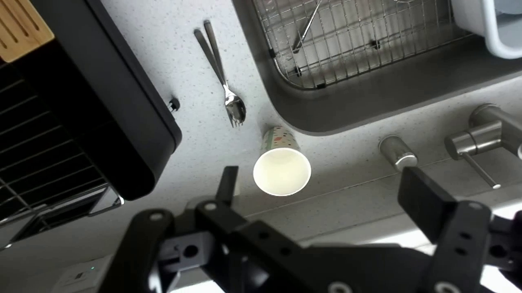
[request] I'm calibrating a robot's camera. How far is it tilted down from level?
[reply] About 62°
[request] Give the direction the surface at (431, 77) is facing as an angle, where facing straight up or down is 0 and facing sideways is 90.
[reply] About 90°
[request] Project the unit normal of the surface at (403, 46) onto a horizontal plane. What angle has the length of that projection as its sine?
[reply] About 5°
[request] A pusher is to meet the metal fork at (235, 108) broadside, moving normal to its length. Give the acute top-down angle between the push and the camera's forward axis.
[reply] About 68°
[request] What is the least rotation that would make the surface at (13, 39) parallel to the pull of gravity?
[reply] About 87°
